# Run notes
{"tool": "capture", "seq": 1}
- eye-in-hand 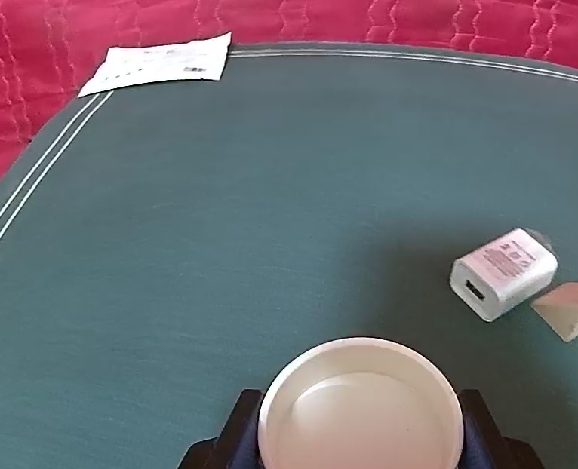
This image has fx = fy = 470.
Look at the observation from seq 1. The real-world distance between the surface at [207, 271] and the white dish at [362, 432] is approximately 143 mm.
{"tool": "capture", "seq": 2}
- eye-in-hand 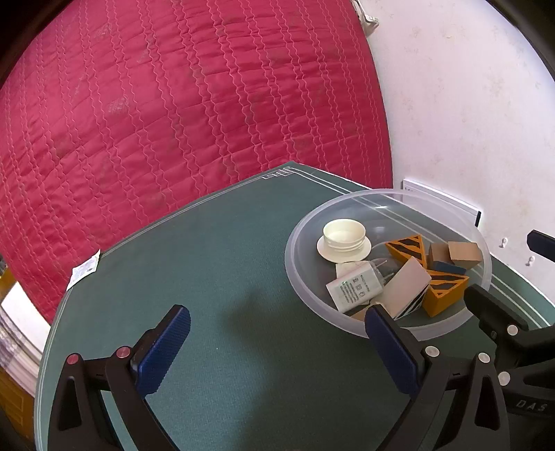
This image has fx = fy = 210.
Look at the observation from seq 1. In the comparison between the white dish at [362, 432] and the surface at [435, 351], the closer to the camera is the white dish at [362, 432].
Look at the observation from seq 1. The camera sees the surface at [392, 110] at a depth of 353 mm.
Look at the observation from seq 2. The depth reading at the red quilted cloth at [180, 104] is 437 mm.
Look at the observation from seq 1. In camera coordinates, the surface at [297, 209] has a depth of 262 mm.
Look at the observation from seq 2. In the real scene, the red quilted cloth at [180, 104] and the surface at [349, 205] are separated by 505 mm, point to point.
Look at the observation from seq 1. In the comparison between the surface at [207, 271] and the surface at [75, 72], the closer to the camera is the surface at [207, 271].
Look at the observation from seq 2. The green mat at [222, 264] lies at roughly 290 mm from the camera.
